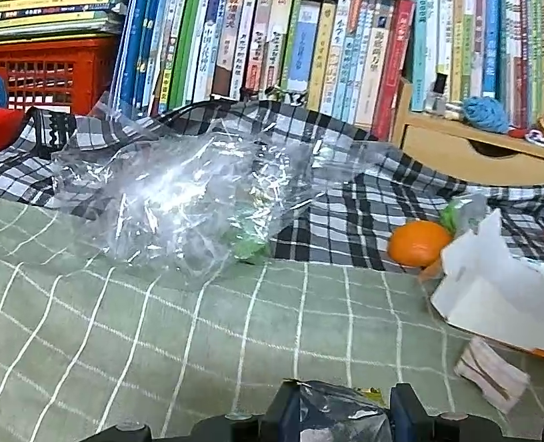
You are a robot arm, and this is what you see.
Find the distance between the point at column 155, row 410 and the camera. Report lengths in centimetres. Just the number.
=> 22.6
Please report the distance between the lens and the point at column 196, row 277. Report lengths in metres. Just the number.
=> 0.296
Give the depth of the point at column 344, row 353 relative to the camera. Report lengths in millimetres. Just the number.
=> 278
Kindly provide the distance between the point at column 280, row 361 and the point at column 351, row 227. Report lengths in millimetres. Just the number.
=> 211
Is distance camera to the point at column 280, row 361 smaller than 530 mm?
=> Yes.
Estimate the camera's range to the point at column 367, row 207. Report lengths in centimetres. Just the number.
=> 49.8
